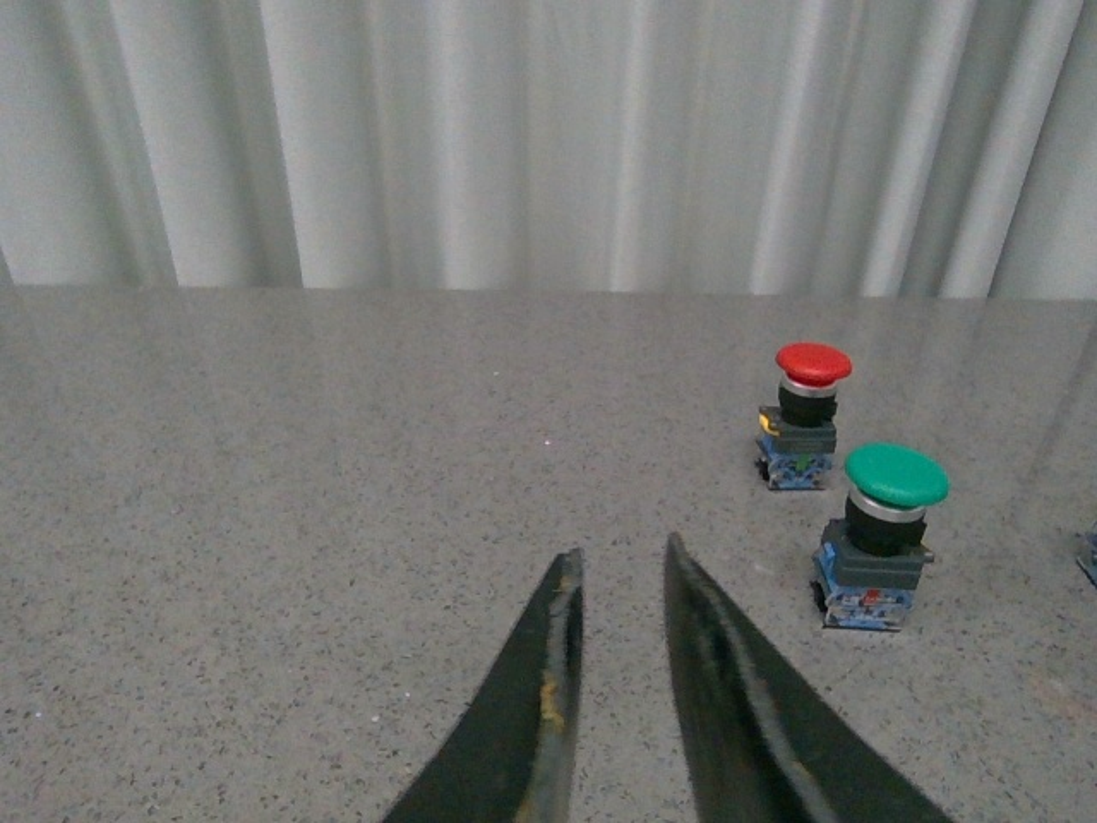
Which way, right or left, should you tell someone standing in front of the camera and facing it to turn so the red button at (813, 364) is straight ahead?
Answer: left
Suppose I mirror this picture across its horizontal axis. Would the red button at (813, 364) then appear on the left or right?
Answer: right
